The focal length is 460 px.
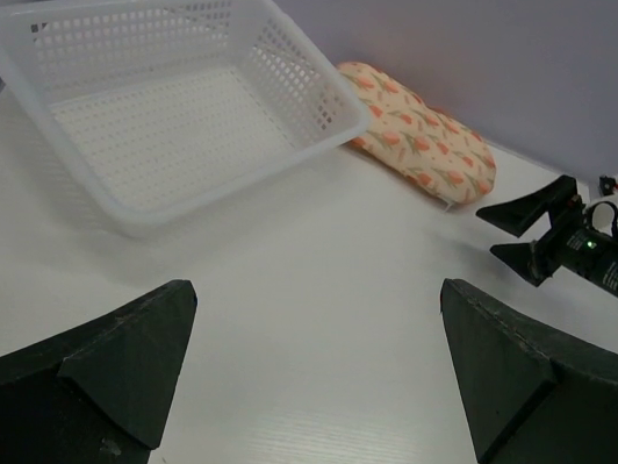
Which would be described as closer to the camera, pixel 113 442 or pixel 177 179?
pixel 113 442

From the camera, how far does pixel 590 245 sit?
524 mm

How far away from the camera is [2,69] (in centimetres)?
41.1

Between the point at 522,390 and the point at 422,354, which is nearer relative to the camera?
the point at 522,390

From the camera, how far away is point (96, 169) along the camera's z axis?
1.670 feet

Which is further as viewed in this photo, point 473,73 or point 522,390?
point 473,73

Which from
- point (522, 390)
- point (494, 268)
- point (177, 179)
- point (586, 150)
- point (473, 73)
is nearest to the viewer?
point (522, 390)

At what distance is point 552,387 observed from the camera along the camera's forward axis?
72 mm

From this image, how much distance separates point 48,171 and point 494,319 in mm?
502

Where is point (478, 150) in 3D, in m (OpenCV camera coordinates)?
(0.284, -0.135, 0.746)

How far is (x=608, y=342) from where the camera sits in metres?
0.69

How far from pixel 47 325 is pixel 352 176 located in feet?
1.38

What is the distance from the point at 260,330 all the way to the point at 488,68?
576 mm

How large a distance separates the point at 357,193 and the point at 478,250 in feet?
0.69

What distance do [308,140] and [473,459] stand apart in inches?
17.67

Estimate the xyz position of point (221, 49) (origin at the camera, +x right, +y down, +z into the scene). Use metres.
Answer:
(-0.125, -0.263, 0.668)

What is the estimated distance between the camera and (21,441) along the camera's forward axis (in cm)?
7.0

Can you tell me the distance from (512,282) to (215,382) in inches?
18.56

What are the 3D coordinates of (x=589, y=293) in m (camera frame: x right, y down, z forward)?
(0.476, 0.105, 0.738)

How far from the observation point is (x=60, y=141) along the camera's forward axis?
15.45 inches

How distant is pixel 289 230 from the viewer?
56.8cm

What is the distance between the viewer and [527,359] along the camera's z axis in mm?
82

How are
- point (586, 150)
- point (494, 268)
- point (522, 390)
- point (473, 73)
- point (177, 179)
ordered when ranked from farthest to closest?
1. point (586, 150)
2. point (473, 73)
3. point (494, 268)
4. point (177, 179)
5. point (522, 390)
